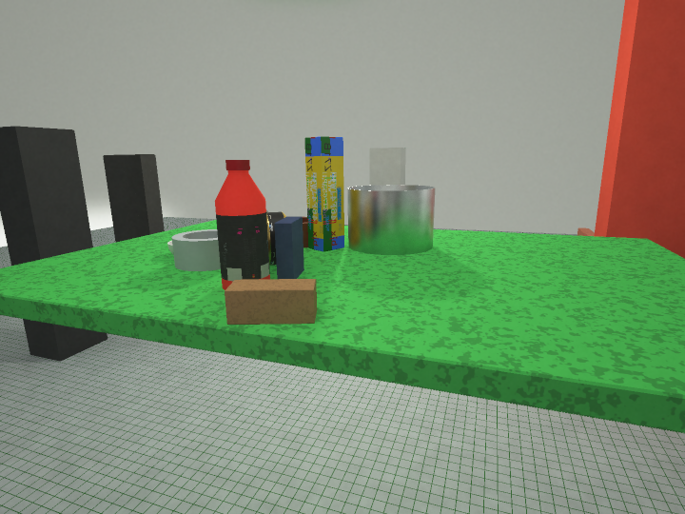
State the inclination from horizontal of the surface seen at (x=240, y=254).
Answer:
90°.
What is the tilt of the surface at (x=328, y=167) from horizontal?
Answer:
90°.
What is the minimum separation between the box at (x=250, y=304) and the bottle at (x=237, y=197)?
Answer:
69 mm.
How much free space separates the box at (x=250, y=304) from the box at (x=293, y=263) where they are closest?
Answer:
109 mm.
